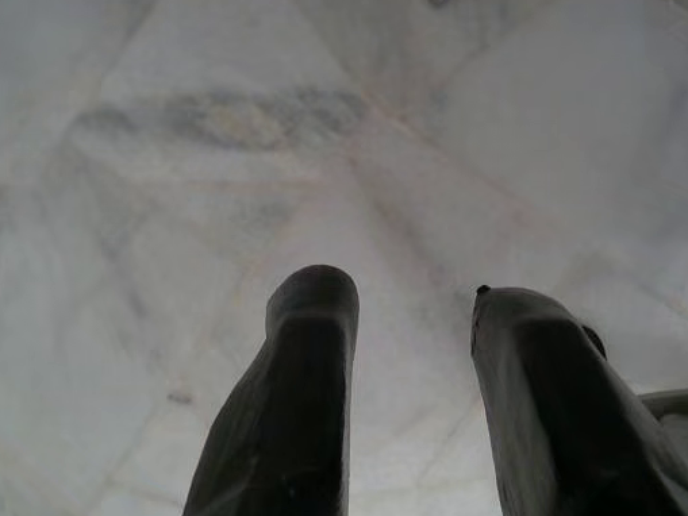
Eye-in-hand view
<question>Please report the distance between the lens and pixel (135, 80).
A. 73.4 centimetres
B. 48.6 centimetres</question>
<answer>A</answer>
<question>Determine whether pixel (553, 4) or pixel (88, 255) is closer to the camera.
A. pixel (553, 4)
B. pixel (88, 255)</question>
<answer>A</answer>
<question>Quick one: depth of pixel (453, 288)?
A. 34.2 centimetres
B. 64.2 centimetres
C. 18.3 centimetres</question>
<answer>B</answer>
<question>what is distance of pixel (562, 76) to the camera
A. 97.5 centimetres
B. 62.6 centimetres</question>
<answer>B</answer>
